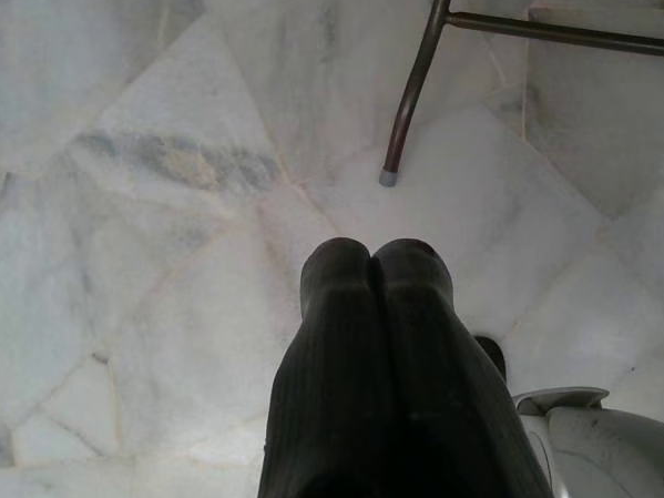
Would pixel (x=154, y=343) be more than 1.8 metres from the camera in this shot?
no
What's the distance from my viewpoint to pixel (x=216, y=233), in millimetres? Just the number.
729
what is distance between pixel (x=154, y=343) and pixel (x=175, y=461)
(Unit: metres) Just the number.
0.182
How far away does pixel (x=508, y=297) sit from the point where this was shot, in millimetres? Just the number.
636
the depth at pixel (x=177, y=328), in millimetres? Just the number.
725
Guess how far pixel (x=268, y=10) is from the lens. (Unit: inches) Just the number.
29.7
